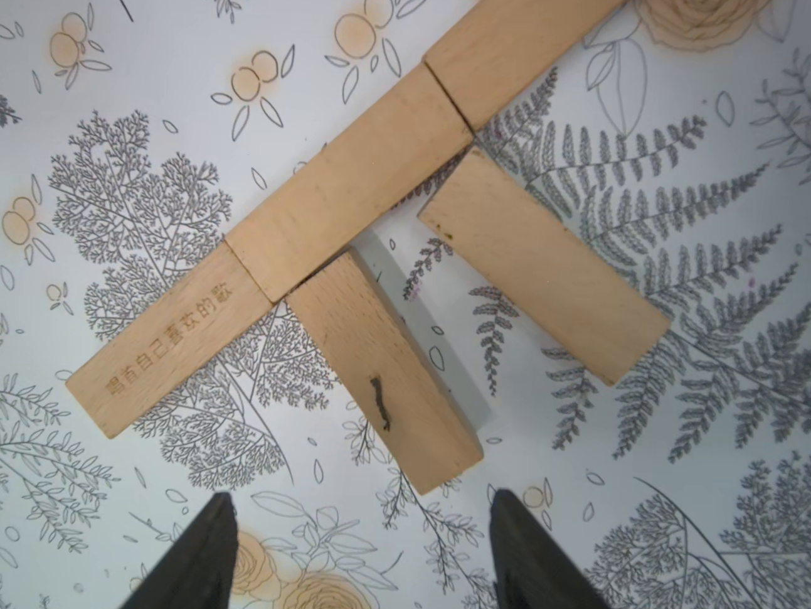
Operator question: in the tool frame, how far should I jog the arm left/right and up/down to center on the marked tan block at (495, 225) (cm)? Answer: right by 3.9 centimetres, up by 4.5 centimetres
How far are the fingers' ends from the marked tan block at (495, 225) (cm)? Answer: approximately 7.9 centimetres
